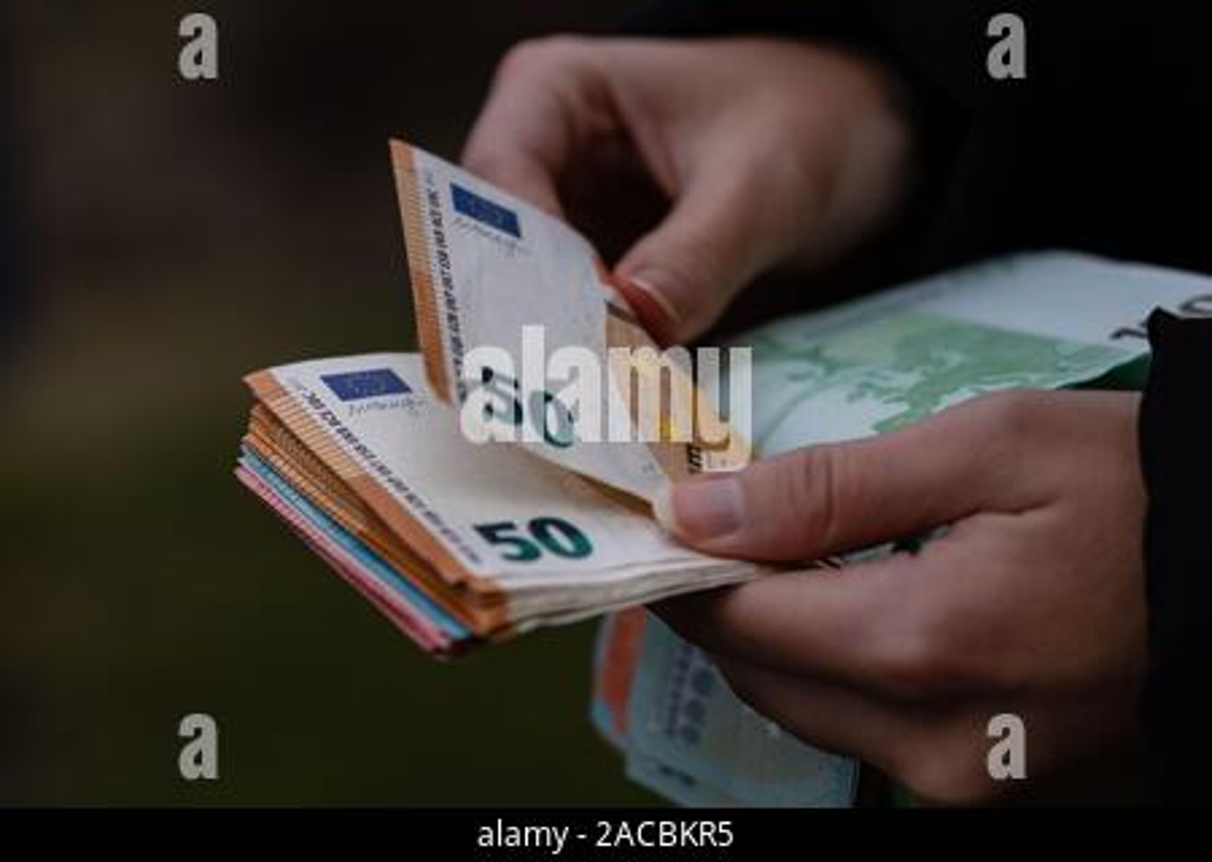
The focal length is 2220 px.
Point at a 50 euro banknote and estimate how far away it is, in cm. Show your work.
Position in the image: (448, 510)
Edges: (254, 424), (755, 575)
Apparent span = √((755 - 254)² + (575 - 424)²) = 523 px
True span ≈ 11.0 cm
Distance from the camera = focal length × true span / apparent span = 2220 × 11.0 / 523 = 46.7 cm
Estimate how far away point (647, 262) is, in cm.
56.7
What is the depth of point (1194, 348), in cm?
45.5
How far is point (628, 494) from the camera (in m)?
0.480
